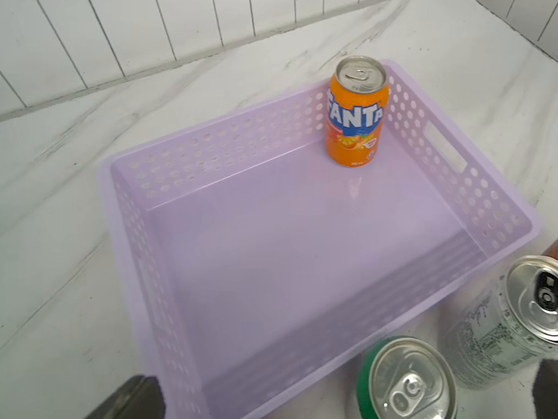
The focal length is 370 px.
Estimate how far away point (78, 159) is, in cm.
43.6
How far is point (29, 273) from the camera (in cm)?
36.0
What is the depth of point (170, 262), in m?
0.37
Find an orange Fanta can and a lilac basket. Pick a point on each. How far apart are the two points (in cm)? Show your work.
Orange Fanta can: pixel (358, 99), depth ≈ 37.1 cm
Lilac basket: pixel (283, 254), depth ≈ 38.4 cm
Difference across the image ≈ 16.5 cm
Depth difference = 38.4 - 37.1 = 1.3 cm
Distance = √(difference across the image² + depth difference²) = √(16.5² + 1.3²) = 16.6 cm
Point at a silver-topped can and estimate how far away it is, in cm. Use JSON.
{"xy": [402, 402], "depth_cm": 22.1}
